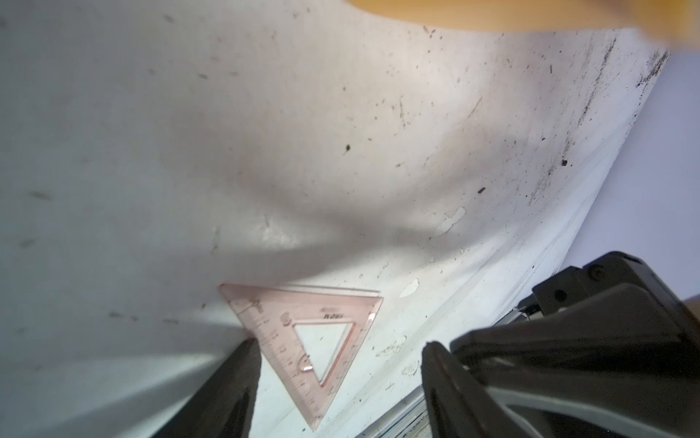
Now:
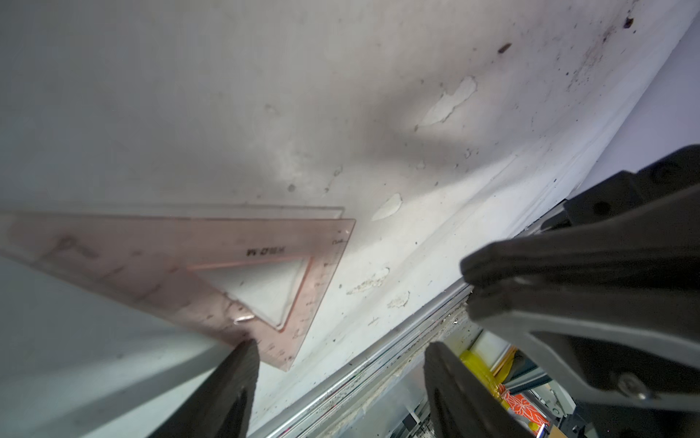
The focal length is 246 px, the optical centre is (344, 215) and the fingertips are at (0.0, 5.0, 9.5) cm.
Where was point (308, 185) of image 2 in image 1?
[369, 274]
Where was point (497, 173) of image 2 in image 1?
[484, 263]
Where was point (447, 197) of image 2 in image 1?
[448, 281]
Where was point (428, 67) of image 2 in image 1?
[438, 206]
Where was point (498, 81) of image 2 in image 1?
[479, 207]
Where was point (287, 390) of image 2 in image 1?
out of view
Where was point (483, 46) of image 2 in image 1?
[469, 191]
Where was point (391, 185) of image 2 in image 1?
[413, 273]
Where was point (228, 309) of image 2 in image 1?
[301, 359]
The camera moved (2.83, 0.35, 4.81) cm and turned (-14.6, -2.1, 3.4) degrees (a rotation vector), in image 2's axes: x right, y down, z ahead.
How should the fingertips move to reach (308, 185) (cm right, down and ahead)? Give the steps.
In image 1: (369, 274)
Lens distortion: small
Without the rotation = (369, 274) rotated by (14.6, 2.1, -3.4) degrees = (379, 209)
Parallax in x = 379 - 308 = 71 px
Pixels from centre = 379 - 344 = 35 px
Depth = (focal length * move right - pixels from centre * move ahead) / parallax = (246 * 2.83 - 35 * 4.81) / 71 = (696.18 - 168.35) / 71 = 527.83 / 71 = 7.4 cm
Right of the camera = (x - centre x) * depth / focal length = (308 - 344) * 7.4 / 246 = -1.1 cm
Down from the camera = (y - centre y) * depth / focal length = (185 - 215) * 7.4 / 246 = -0.9 cm
Offset = (right, down, depth) - fingertips = (-1.1, -0.9, 7.4) - (0.0, 5.0, 9.5) = (-1.1, -5.9, -2.1) cm
Between the fingers? no
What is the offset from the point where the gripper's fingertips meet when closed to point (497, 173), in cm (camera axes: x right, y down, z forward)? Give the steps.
In image 1: (484, 263)
Lens distortion: small, but non-square pixels can throw off triangulation
Depth by eye: about 17.4 cm
Right of the camera: about 10.9 cm
Down from the camera: about -2.8 cm
Offset = (right, down, depth) - fingertips = (10.9, -2.8, 17.4) - (0.0, 5.0, 9.5) = (10.9, -7.8, 7.9) cm
Between the fingers? no
